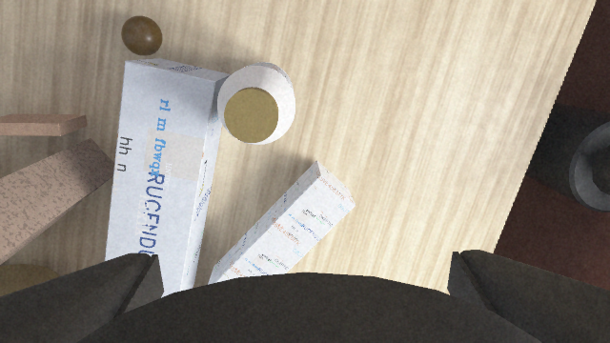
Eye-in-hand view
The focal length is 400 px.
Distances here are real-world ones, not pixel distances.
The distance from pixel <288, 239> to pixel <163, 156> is 12cm.
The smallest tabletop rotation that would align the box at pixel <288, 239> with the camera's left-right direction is 47°.
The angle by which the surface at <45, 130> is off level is 1°.
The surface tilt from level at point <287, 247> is 0°.
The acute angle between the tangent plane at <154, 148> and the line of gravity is 90°.
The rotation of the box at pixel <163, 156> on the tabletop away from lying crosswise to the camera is 77°.
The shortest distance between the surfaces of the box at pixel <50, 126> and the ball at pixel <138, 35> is 7cm.
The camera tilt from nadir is 17°.
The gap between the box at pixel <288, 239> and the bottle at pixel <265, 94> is 5cm.
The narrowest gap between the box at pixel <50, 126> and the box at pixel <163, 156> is 5cm.
